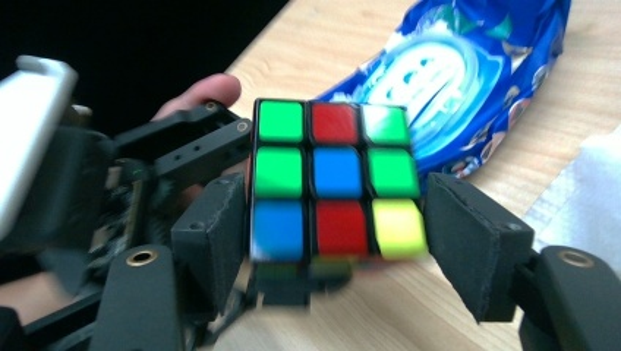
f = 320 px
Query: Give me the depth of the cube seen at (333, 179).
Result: 11.8cm
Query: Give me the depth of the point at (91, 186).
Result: 11.6cm
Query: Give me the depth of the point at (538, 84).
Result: 18.0cm
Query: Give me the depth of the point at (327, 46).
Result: 36.3cm
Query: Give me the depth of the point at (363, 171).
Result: 12.1cm
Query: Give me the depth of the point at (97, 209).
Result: 12.3cm
